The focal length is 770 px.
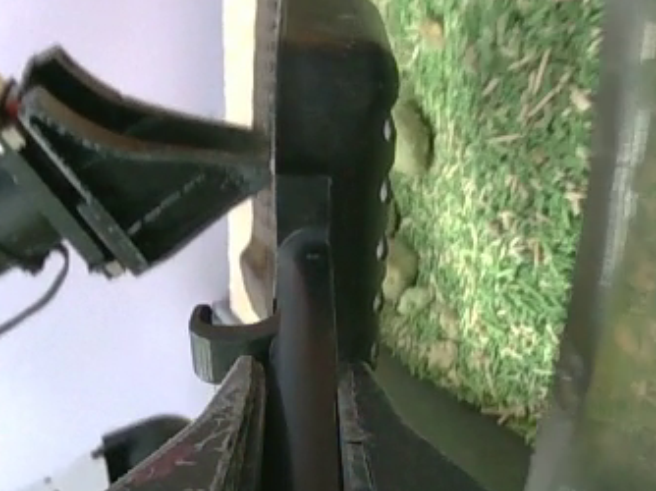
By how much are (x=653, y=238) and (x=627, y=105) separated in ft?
0.07

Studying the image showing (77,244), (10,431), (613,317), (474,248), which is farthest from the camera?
(10,431)

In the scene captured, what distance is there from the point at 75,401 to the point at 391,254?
1.880ft

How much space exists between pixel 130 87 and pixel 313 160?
2.206 ft

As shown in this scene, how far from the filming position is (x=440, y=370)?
345 millimetres

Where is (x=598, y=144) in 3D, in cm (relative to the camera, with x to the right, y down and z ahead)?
(4.0, -1.5, 11.5)

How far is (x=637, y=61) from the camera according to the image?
10.6 cm

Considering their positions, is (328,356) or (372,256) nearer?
(328,356)

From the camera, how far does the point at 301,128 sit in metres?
0.16

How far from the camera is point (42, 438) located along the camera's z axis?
834 millimetres

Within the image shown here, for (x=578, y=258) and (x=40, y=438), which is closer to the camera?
(x=578, y=258)

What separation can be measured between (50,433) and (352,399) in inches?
31.57

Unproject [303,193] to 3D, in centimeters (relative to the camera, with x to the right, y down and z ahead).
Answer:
(-0.5, -1.1, 16.7)

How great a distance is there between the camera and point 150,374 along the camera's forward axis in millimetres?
865

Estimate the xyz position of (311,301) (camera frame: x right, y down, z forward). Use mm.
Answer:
(-3, 10, 144)

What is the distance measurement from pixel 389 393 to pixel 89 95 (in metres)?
0.21

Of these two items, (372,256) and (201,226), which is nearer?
(372,256)

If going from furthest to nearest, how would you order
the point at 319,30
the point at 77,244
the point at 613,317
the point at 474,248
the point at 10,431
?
the point at 10,431
the point at 77,244
the point at 474,248
the point at 319,30
the point at 613,317

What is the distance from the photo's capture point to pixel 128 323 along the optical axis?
84.3cm

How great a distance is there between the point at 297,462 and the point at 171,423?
498mm

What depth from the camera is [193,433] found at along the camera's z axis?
0.10 m

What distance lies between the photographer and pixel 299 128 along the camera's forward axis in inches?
6.43

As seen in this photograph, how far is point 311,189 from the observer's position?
6.57 inches
